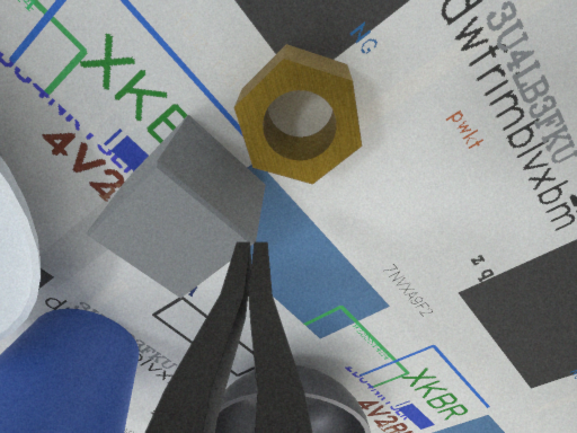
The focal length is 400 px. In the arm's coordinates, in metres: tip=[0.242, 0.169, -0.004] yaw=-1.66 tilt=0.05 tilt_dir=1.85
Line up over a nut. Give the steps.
Nut: at (283, 146)
Going straight down, the gripper lands at: (266, 175)
Offset right in the image ~ 0.007 m
Offset up in the image ~ 0.019 m
Image right, in the arm's axes = (cos(yaw), sin(yaw)) = (cos(-1.66), sin(-1.66)) = (-0.089, -0.996)
Image up, in the arm's axes = (-sin(yaw), cos(yaw)) = (0.996, -0.089)
Move = offset right * image right + offset up * image up = 0.007 * (-0.089, -0.996) + 0.019 * (0.996, -0.089) = (0.018, -0.009) m
New position = tip + move = (0.242, 0.169) + (0.018, -0.009) = (0.260, 0.160) m
Distance to move = sqrt(0.018**2 + (-0.009)**2) = 0.02012 m
Already lined up (within 0.02 m)? 0.02012 >= 0.02, so no
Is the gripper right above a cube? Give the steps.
Cube: at (183, 210)
Going straight down, the gripper lands at: (266, 175)
Offset right in the image ~ -0.023 m
Offset up in the image ~ 0.009 m (as if seen from straight overhead; perspective puts the point's pixel below the landing spot)
Image right, in the arm's axes = (cos(yaw), sin(yaw)) = (cos(-1.66), sin(-1.66)) = (-0.089, -0.996)
Image up, in the arm's axes = (-sin(yaw), cos(yaw)) = (0.996, -0.089)
Move = offset right * image right + offset up * image up = -0.023 * (-0.089, -0.996) + 0.009 * (0.996, -0.089) = (0.011, 0.022) m
New position = tip + move = (0.242, 0.169) + (0.011, 0.022) = (0.253, 0.191) m
Distance to move = sqrt(0.011**2 + 0.022**2) = 0.025 m
Lined up (within 0.02 m)? 0.025 >= 0.02, so no
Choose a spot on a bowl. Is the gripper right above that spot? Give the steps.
Bowl: at (319, 411)
Going straight down, the gripper lands at: (266, 175)
Offset right in the image ~ 0.031 m
Offset up in the image ~ -0.168 m
Image right, in the arm's axes = (cos(yaw), sin(yaw)) = (cos(-1.66), sin(-1.66)) = (-0.089, -0.996)
Image up, in the arm's axes = (-sin(yaw), cos(yaw)) = (0.996, -0.089)
Move = offset right * image right + offset up * image up = 0.031 * (-0.089, -0.996) + (-0.168) * (0.996, -0.089) = (-0.170, -0.016) m
New position = tip + move = (0.242, 0.169) + (-0.170, -0.016) = (0.072, 0.153) m
Distance to move = sqrt((-0.170)**2 + (-0.016)**2) = 0.171 m
Lined up (within 0.02 m)? 0.171 >= 0.02, so no
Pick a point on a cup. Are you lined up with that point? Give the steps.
Cup: at (68, 376)
Going straight down, the gripper lands at: (266, 175)
Offset right in the image ~ -0.089 m
Offset up in the image ~ -0.084 m
Image right, in the arm's axes = (cos(yaw), sin(yaw)) = (cos(-1.66), sin(-1.66)) = (-0.089, -0.996)
Image up, in the arm's axes = (-sin(yaw), cos(yaw)) = (0.996, -0.089)
Move = offset right * image right + offset up * image up = -0.089 * (-0.089, -0.996) + (-0.084) * (0.996, -0.089) = (-0.076, 0.096) m
New position = tip + move = (0.242, 0.169) + (-0.076, 0.096) = (0.166, 0.265) m
Distance to move = sqrt((-0.076)**2 + 0.096**2) = 0.122 m
Lined up (within 0.02 m)? 0.122 >= 0.02, so no
